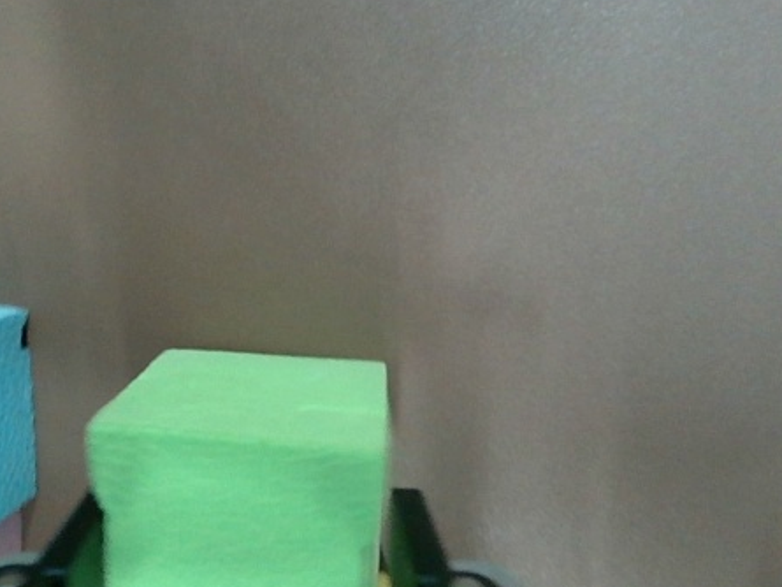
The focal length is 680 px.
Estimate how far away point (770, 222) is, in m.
0.156
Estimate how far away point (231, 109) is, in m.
0.179
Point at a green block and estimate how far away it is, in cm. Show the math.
Location: (241, 464)
Edges: (108, 523), (380, 523)
Span in pixels = 380 - 108 = 272 px
Real span ≈ 5.5 cm
Distance = focal length * real span / span in pixels = 680 * 5.5 / 272 = 13.8 cm
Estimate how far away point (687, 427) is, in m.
0.167
